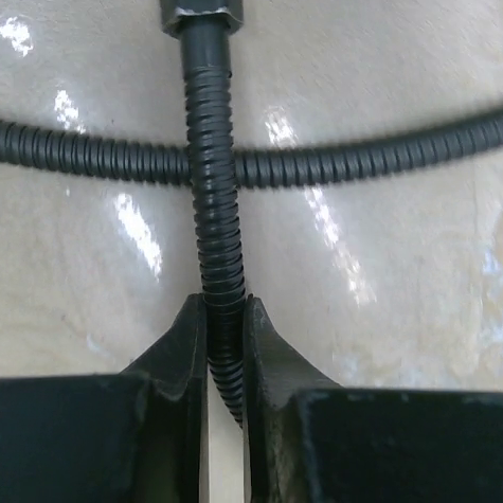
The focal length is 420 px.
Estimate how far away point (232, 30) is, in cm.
12.2
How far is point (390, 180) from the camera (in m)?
0.146
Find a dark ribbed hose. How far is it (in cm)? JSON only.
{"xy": [207, 71], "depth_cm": 11.5}
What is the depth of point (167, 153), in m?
0.133
